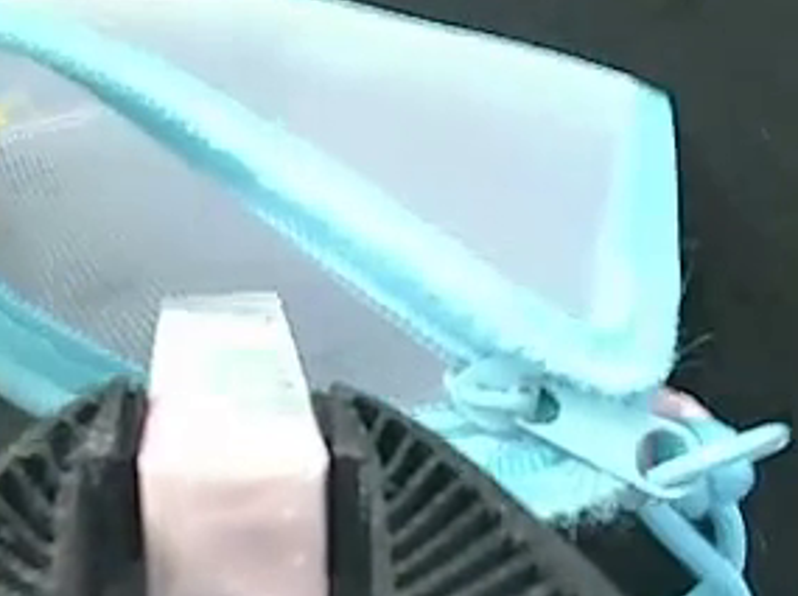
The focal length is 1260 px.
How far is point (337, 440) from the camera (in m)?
0.12
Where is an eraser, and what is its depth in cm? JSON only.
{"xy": [233, 437], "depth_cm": 12.3}
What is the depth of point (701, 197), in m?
0.32
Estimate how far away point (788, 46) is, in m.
0.36
